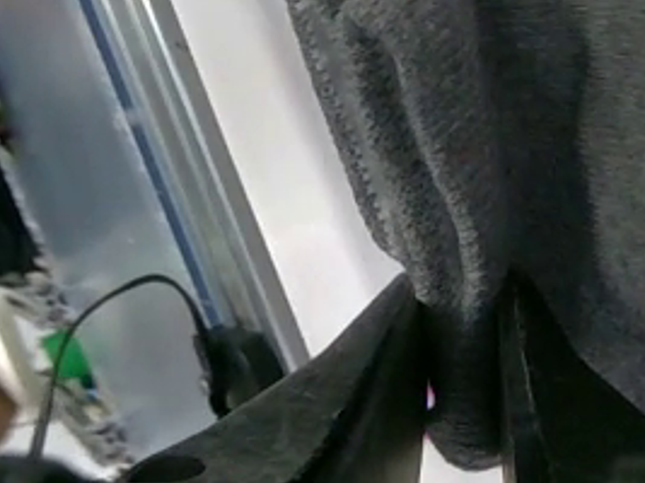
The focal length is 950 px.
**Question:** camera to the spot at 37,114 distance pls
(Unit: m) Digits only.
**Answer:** 0.548

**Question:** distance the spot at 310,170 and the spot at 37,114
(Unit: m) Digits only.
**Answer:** 0.344

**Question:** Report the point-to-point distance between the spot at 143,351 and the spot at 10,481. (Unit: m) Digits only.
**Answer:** 0.526

